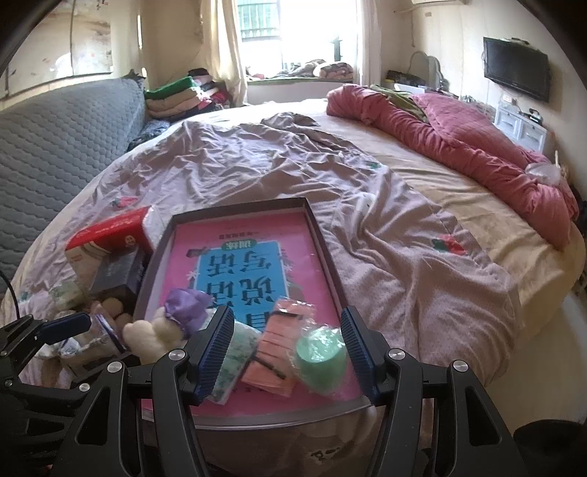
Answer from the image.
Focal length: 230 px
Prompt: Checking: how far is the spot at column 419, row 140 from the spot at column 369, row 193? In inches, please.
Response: 17.9 in.

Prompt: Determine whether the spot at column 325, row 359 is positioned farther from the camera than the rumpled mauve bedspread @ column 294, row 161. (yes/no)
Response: No.

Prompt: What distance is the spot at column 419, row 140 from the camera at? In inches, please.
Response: 24.5 in.

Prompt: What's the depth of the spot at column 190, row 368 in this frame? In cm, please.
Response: 7.0 cm.

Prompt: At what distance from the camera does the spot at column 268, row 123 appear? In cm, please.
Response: 79.0 cm.

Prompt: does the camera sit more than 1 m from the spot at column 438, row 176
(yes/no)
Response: No.

